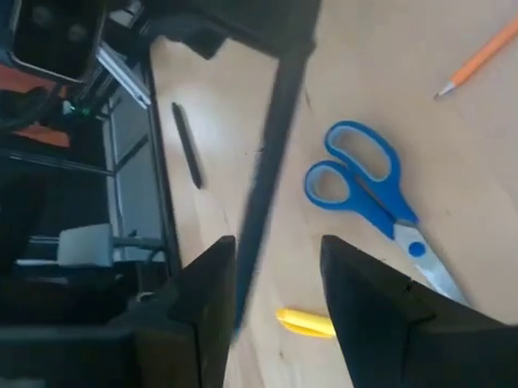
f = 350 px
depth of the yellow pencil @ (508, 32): That's 22 centimeters.
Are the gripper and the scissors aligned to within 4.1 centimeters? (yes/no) no
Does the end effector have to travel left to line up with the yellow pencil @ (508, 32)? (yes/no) no
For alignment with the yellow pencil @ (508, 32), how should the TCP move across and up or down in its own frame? Go 15 centimeters right and 7 centimeters up.
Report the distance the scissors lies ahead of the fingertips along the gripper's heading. Something like 14 centimeters.
